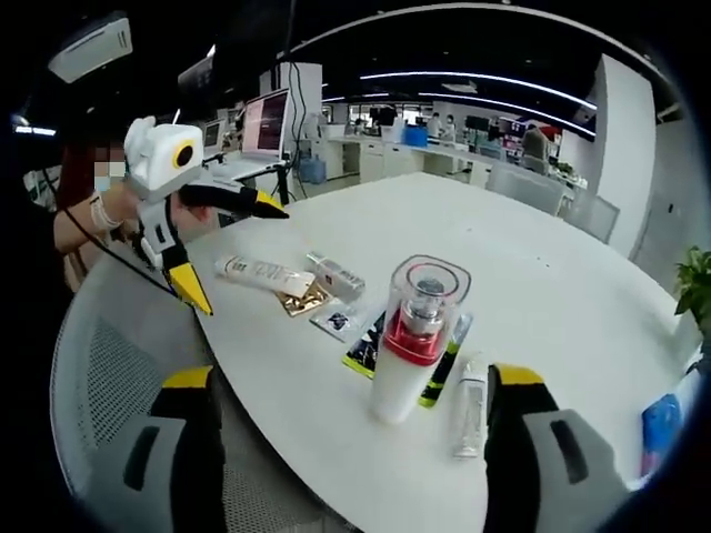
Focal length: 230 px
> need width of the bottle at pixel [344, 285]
0.04 m
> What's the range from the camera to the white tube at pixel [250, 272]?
0.36 m
